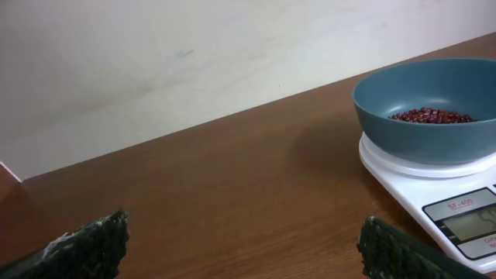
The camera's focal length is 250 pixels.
For the bowl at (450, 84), what's the left/right correction for the gripper (inches)? The sideways correction needed to align the end effector with the bowl is 10.4 in to the right.
After going 3.1 in forward, am I still short of the white scale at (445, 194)? Yes or no? yes
What's the depth to the bowl (inches)? From the viewpoint of this photo, the bowl is 12.8 in away.
The white scale left of the gripper? Yes or no? no
